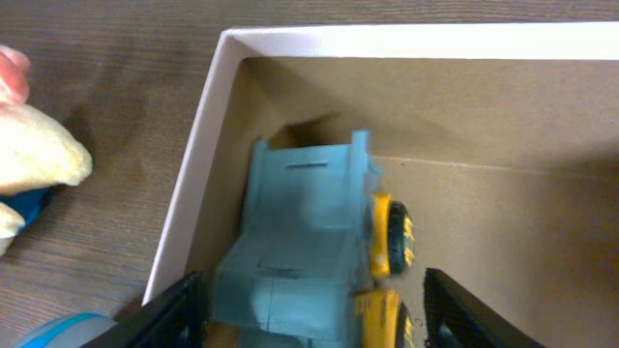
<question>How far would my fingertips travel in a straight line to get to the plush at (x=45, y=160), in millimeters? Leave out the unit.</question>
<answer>205</answer>
